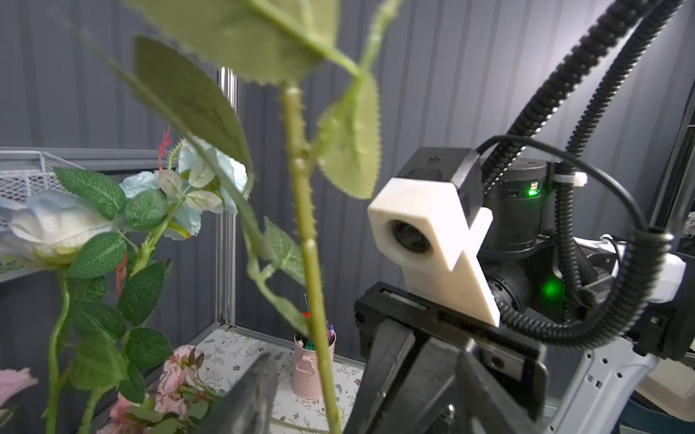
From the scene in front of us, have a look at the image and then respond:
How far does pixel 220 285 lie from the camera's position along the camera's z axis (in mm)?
814

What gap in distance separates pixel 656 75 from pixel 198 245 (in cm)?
105.8

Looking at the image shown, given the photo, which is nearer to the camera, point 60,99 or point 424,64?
point 60,99

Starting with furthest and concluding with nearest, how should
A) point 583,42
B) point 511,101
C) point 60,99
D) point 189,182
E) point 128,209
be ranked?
point 511,101 → point 60,99 → point 189,182 → point 128,209 → point 583,42

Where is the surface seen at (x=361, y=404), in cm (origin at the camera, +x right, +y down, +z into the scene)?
(0.6, 7.2, 11.4)

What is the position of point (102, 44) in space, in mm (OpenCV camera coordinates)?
(-390, -259, 454)

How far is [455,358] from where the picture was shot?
0.118 metres

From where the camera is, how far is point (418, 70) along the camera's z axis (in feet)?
1.943

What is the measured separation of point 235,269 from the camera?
32.34 inches

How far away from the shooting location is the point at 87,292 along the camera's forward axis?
236mm

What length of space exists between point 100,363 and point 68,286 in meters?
0.068

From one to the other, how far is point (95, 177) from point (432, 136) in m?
0.570

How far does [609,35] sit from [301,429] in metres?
0.670

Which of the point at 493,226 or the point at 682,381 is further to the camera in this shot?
the point at 682,381

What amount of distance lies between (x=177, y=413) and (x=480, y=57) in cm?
86.4

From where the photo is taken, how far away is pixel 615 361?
0.331 meters

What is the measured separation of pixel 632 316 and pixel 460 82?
1.896 feet

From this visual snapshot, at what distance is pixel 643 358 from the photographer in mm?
315

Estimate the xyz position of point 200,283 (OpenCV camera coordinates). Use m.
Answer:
(-0.388, 0.166, 0.757)

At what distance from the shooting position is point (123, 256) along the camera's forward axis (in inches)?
9.60

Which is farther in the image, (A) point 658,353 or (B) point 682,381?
(B) point 682,381

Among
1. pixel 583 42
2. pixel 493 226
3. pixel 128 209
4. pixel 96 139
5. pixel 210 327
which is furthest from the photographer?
pixel 210 327

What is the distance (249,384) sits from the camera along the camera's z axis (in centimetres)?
8.0
